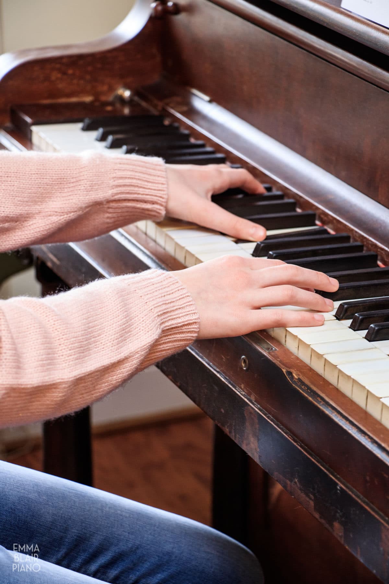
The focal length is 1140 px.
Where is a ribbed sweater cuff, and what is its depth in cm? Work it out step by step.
Position in the image: (167, 309)
Edge pixels: (150, 270), (183, 348)
Apparent size = √((183 − 150)² + (348 − 270)²) = 85 px
True size ≈ 7.6 cm
Depth = focal length × true size / apparent size = 1140 × 7.6 / 85 = 101.9 cm
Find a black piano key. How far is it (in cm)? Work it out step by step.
Position in the image: (299, 242)
Edge pixels: (255, 248), (349, 236)
Apparent size = √((349 − 255)² + (248 − 236)²) = 95 px
True size ≈ 9.6 cm
Depth = focal length × true size / apparent size = 1140 × 9.6 / 95 = 115.2 cm
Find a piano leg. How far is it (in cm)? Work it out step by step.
Position in the image: (66, 428)
Edge pixels: (41, 261), (75, 480)
Apparent size = √((75 − 41)² + (480 − 261)²) = 222 px
True size ≈ 29.7 cm
Depth = focal length × true size / apparent size = 1140 × 29.7 / 222 = 152.5 cm
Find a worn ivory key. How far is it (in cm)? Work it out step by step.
Position in the image: (307, 330)
Edge pixels: (285, 341), (339, 322)
Apparent size = √((339 − 285)² + (341 − 322)²) = 57 px
True size ≈ 5.0 cm
Depth = focal length × true size / apparent size = 1140 × 5.0 / 57 = 100.0 cm
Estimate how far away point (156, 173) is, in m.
1.21
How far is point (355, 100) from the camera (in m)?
1.19
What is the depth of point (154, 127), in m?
1.42
